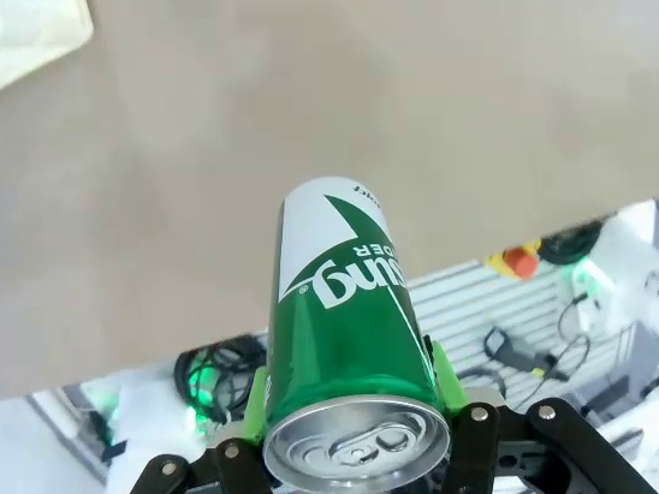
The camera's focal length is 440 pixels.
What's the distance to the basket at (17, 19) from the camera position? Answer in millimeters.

191

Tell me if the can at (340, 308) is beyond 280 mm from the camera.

No

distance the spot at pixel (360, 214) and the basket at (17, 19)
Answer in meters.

0.240

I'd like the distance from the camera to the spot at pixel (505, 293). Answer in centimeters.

68.0

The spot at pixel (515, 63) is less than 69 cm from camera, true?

Yes

